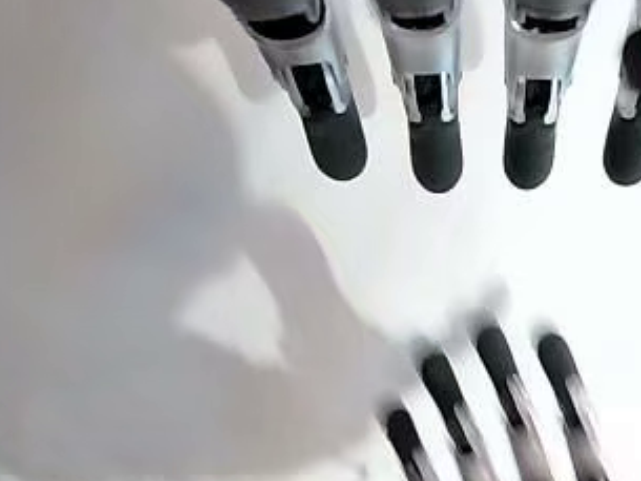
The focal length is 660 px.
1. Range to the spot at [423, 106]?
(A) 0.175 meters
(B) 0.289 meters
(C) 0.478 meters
A
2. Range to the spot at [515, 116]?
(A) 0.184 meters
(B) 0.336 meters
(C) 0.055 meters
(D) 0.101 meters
A
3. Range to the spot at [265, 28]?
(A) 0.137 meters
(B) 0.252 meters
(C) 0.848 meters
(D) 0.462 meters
A
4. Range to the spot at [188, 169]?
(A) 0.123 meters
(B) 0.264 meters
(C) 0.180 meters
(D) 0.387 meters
B
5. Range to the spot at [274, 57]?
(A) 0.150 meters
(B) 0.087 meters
A
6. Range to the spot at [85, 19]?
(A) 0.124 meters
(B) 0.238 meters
B
